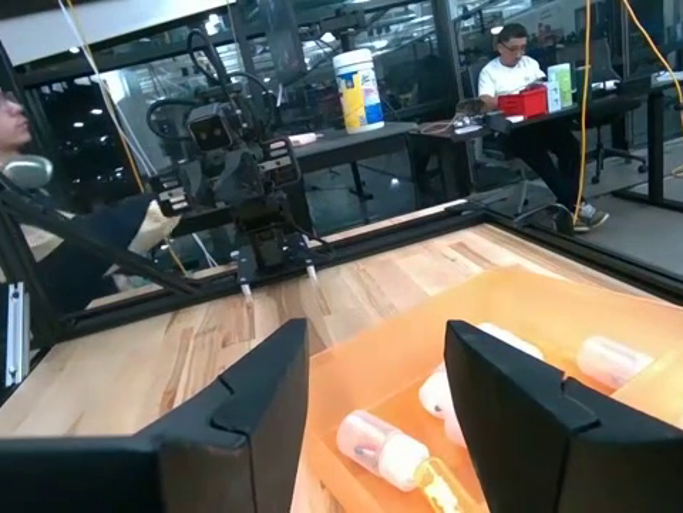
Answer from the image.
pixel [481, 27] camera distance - 3.712 m
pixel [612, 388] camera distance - 0.342 m
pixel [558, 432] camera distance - 0.061 m
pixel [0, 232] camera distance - 0.658 m
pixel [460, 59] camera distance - 3.740 m
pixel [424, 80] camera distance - 3.776 m
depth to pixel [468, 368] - 0.090 m
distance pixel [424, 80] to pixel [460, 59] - 0.328 m
